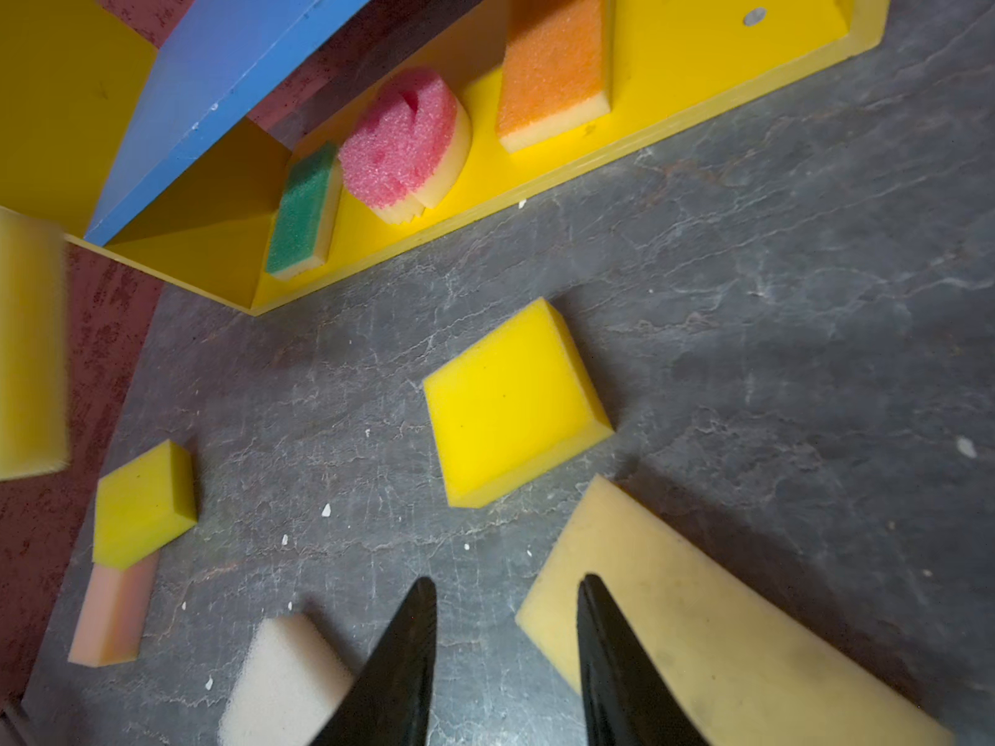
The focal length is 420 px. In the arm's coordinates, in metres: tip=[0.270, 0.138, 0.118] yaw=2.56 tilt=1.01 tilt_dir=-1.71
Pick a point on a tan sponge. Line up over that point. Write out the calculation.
Tan sponge: pixel (684, 614)
Where the gripper would land: (619, 581)
Offset right in the image ~ 0.021 m
Offset up in the image ~ -0.009 m
Image right, in the arm's axes = (cos(yaw), sin(yaw)) = (cos(2.56), sin(2.56)) = (-0.836, 0.549)
Image up, in the arm's axes = (-sin(yaw), cos(yaw)) = (-0.549, -0.836)
Move = offset right * image right + offset up * image up = 0.021 * (-0.836, 0.549) + (-0.009) * (-0.549, -0.836) = (-0.013, 0.019) m
New position = tip + move = (0.270, 0.138) + (-0.013, 0.019) = (0.257, 0.157) m
Distance to move = sqrt((-0.013)**2 + 0.019**2) = 0.023 m
Lined up before moving (within 0.02 m)? 0.023 >= 0.02, so no
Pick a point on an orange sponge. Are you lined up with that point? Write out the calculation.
Orange sponge: pixel (555, 64)
Where the gripper would land: (619, 581)
Offset right in the image ~ -0.001 m
Offset up in the image ~ 0.260 m
Image right, in the arm's axes = (cos(yaw), sin(yaw)) = (cos(2.56), sin(2.56)) = (-0.836, 0.549)
Image up, in the arm's axes = (-sin(yaw), cos(yaw)) = (-0.549, -0.836)
Move = offset right * image right + offset up * image up = -0.001 * (-0.836, 0.549) + 0.260 * (-0.549, -0.836) = (-0.142, -0.218) m
New position = tip + move = (0.270, 0.138) + (-0.142, -0.218) = (0.128, -0.080) m
Distance to move = sqrt((-0.142)**2 + (-0.218)**2) = 0.260 m
Lined up (within 0.02 m)? 0.260 >= 0.02, so no
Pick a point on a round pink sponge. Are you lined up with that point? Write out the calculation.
Round pink sponge: pixel (393, 142)
Where the gripper would land: (619, 581)
Offset right in the image ~ -0.115 m
Offset up in the image ~ 0.256 m
Image right, in the arm's axes = (cos(yaw), sin(yaw)) = (cos(2.56), sin(2.56)) = (-0.836, 0.549)
Image up, in the arm's axes = (-sin(yaw), cos(yaw)) = (-0.549, -0.836)
Move = offset right * image right + offset up * image up = -0.115 * (-0.836, 0.549) + 0.256 * (-0.549, -0.836) = (-0.044, -0.277) m
New position = tip + move = (0.270, 0.138) + (-0.044, -0.277) = (0.226, -0.139) m
Distance to move = sqrt((-0.044)**2 + (-0.277)**2) = 0.280 m
Lined up (within 0.02 m)? 0.280 >= 0.02, so no
